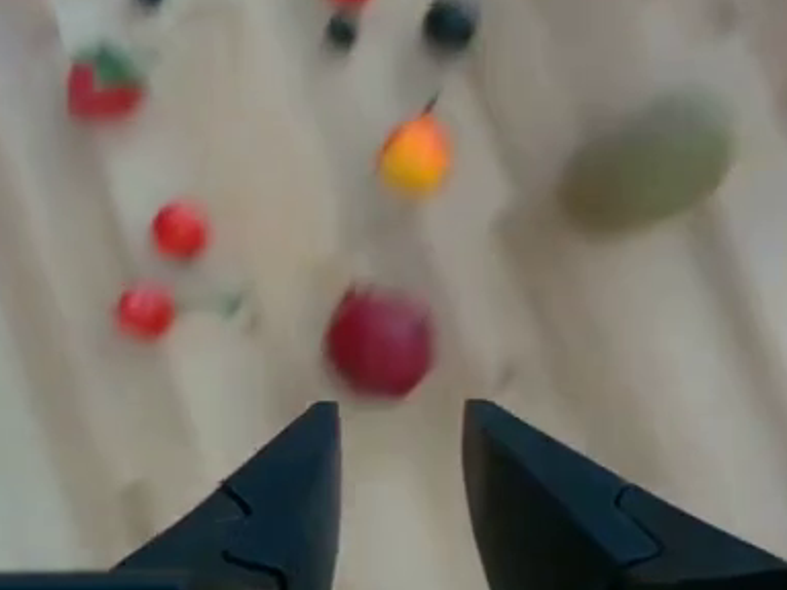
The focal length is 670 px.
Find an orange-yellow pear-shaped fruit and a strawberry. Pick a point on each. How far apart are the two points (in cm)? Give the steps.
Orange-yellow pear-shaped fruit: at (418, 151), depth ≈ 28.8 cm
Strawberry: at (105, 81), depth ≈ 29.3 cm
Difference in the image plane ≈ 14.1 cm
Depth difference = 29.3 - 28.8 = 0.5 cm
Total distance = sqrt(difference in the image plane^2 + depth difference^2) = sqrt(14.1^2 + 0.5^2) = 14.1 cm
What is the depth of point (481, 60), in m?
0.317
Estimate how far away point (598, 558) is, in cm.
6.4
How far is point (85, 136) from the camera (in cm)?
32.1
